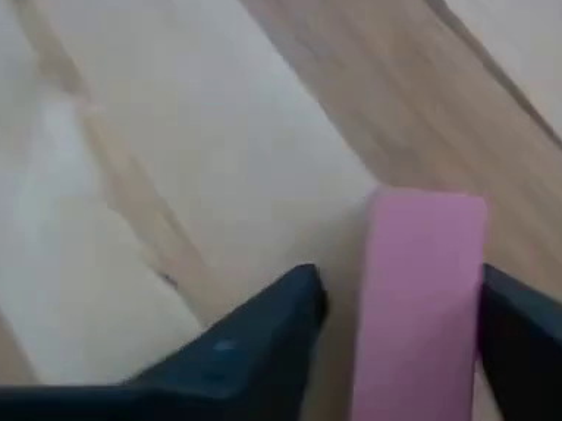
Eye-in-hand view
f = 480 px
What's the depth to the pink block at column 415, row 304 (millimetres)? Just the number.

81

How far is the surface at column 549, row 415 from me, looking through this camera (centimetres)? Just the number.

6.7

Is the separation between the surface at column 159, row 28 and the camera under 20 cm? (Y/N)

Y

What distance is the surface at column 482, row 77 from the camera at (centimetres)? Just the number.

10.5

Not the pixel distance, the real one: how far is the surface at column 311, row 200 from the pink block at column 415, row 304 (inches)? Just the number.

1.4

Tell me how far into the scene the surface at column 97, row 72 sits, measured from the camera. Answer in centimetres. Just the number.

11.5

